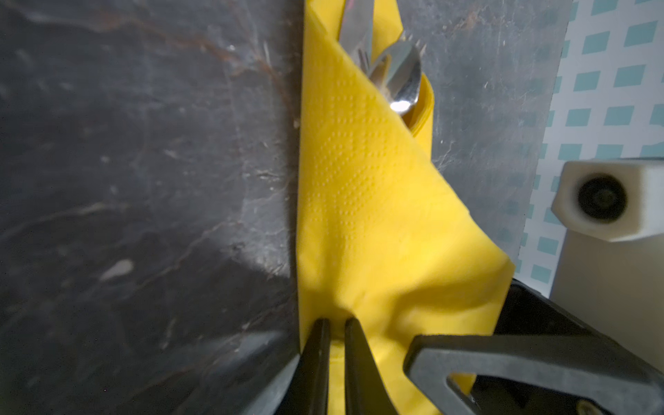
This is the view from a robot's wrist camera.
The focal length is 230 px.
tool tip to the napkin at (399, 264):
1.5 inches
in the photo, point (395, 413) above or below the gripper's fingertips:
below
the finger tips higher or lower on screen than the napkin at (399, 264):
lower
